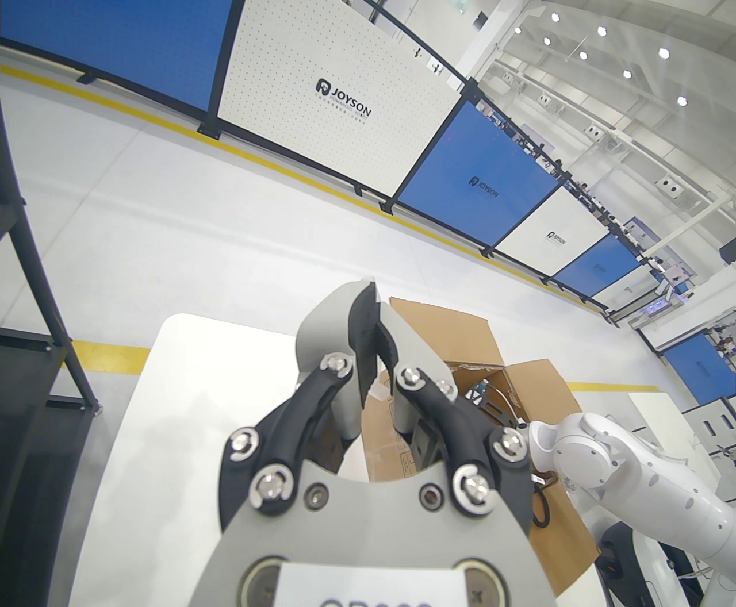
Roughly how far is the ceiling lamps near x=584, y=54 from the wall panels near x=340, y=108 in the actual scene?
1) 7.20 meters
2) 4.97 meters
3) 2.36 meters
4) 3.43 meters
Answer:
2
What is the true 3D distance from pixel x=230, y=160 to pixel x=627, y=154?
1) 3.20 meters
2) 5.81 meters
Answer:
2
is the ceiling lamps near x=584, y=54 further away than 7.5 meters from cam
1) Yes
2) No
Answer:
2
Where along the depth axis is the wall panels near x=340, y=108, counting from the camera?
1) 0.40 meters
2) 1.85 meters
3) 0.86 meters
4) 0.19 meters
Answer:
2
Does pixel x=418, y=298 sit beyond the 2.5 meters mark from the camera?
1) No
2) Yes
Answer:
1
How much depth separates pixel x=230, y=160 from pixel x=627, y=154?
1) 1.21 meters
2) 2.31 meters
Answer:
2
